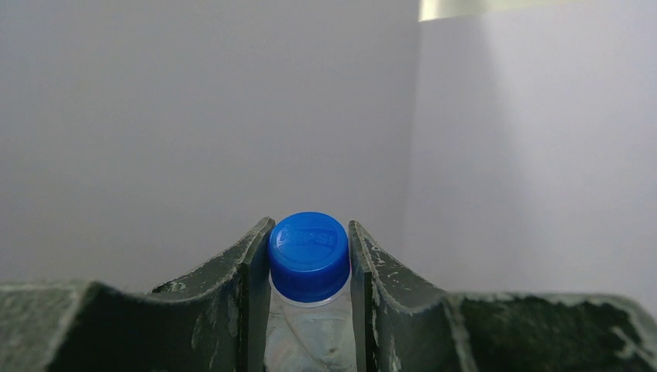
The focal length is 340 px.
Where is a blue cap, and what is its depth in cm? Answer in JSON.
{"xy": [308, 244], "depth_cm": 12.4}
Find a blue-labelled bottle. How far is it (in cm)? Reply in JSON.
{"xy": [320, 298], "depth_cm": 12.3}
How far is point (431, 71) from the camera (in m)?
0.914
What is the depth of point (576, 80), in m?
0.662
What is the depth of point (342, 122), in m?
0.802
